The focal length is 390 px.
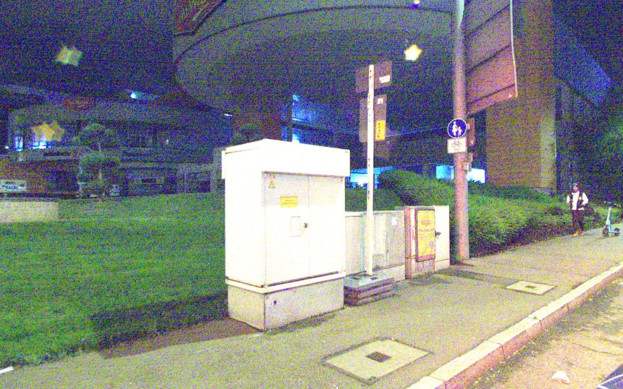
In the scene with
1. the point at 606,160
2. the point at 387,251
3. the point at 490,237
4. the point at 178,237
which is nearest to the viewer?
the point at 387,251

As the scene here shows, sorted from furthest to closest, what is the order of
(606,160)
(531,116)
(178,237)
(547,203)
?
(606,160) → (531,116) → (547,203) → (178,237)

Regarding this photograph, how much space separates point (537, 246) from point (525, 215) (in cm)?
163

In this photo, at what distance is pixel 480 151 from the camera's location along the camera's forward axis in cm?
4119

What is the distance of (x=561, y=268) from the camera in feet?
24.6

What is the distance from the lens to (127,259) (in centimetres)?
555

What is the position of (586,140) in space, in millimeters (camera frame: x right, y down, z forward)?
(21748, -4098, 31428)

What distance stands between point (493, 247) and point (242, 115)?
4155 cm

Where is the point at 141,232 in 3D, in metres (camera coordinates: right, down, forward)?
(-3.15, 0.67, 7.09)

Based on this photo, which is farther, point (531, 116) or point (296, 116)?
point (296, 116)

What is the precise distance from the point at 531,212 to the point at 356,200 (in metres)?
5.94

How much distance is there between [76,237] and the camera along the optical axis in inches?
235

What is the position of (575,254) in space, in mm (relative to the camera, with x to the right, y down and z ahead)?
(6181, 1360, 9288)

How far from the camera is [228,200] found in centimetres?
436

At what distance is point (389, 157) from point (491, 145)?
2283cm

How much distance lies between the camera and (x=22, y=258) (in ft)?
16.2

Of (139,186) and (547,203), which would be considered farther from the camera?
(139,186)

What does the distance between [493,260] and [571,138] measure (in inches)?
1336

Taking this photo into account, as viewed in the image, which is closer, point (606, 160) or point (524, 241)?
point (524, 241)

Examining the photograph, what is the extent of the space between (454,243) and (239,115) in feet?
139

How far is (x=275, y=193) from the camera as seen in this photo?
406 cm

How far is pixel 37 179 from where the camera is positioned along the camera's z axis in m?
54.5

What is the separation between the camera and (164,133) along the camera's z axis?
59685 millimetres
